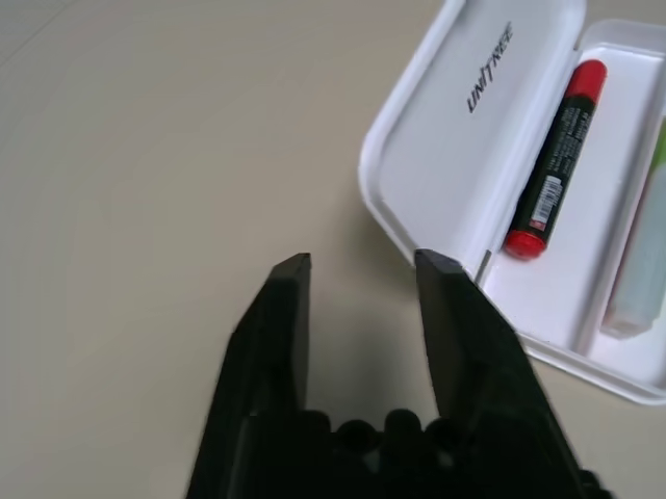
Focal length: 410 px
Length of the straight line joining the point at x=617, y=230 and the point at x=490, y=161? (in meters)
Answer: 0.068 meters
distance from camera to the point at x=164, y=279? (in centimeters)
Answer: 21.6 centimeters
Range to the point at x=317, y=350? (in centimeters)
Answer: 19.0 centimeters
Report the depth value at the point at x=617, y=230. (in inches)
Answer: 7.5 inches
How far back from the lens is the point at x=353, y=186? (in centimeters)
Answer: 22.3 centimeters
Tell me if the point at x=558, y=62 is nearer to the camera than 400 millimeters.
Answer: Yes
